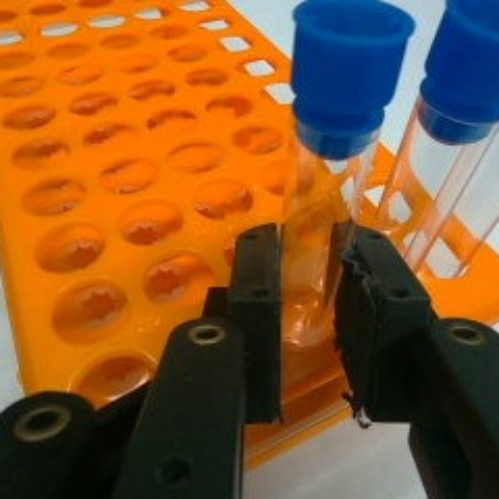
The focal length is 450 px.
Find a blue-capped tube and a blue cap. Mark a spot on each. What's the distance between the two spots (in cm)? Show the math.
Blue-capped tube: at (329, 169), depth ≈ 6.1 cm
Blue cap: at (350, 104), depth ≈ 5.2 cm
Gap in the image plane ≈ 0.6 cm
Depth gap = 6.1 − 5.2 = 0.9 cm
Straight-line distance = √(gap in the image plane² + depth gap²) = √(0.6² + 0.9²) = 1.1 cm
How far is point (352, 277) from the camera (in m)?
0.08
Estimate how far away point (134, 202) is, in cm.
13.5
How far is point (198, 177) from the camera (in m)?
0.14
